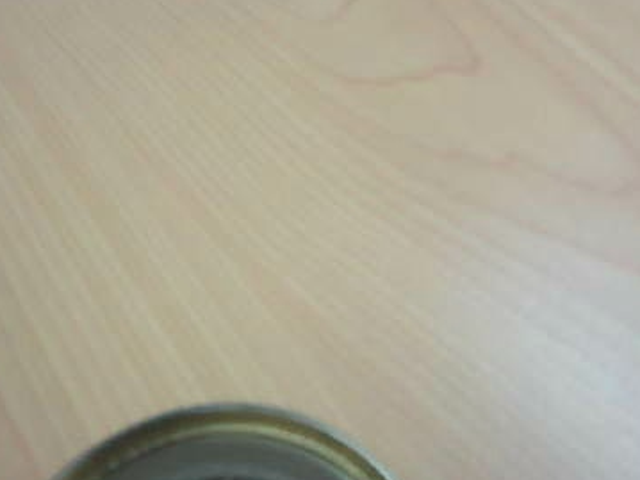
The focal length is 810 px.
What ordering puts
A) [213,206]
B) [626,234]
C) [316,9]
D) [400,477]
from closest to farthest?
[400,477] → [626,234] → [213,206] → [316,9]

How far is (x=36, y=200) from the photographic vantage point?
26.7 centimetres

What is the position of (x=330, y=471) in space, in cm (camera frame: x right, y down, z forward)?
(0.1, 2.9, 10.0)

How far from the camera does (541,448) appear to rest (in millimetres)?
195

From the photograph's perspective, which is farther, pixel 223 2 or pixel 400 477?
pixel 223 2

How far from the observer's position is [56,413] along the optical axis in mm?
215

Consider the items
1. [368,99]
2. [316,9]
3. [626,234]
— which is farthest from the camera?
[316,9]

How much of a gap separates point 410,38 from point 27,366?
0.173 metres

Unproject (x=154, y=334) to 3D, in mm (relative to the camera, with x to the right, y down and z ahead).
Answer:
(-47, 27, 228)

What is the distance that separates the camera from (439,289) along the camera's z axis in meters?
0.227

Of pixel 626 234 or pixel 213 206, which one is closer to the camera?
pixel 626 234

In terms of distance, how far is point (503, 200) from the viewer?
245 mm

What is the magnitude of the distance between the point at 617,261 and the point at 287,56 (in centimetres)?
13.9

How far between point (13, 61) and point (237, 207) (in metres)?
0.126

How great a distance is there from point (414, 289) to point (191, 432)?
132 millimetres

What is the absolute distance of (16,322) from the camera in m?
0.236

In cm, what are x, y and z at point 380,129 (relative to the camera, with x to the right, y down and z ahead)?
(2.0, -3.6, 27.0)

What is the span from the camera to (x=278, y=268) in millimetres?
238

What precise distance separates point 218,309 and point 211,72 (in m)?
0.106

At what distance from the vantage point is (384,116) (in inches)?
10.76

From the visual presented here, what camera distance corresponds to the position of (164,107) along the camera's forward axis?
28.9 centimetres

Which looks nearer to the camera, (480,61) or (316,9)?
(480,61)

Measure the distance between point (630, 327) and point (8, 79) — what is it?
0.236m
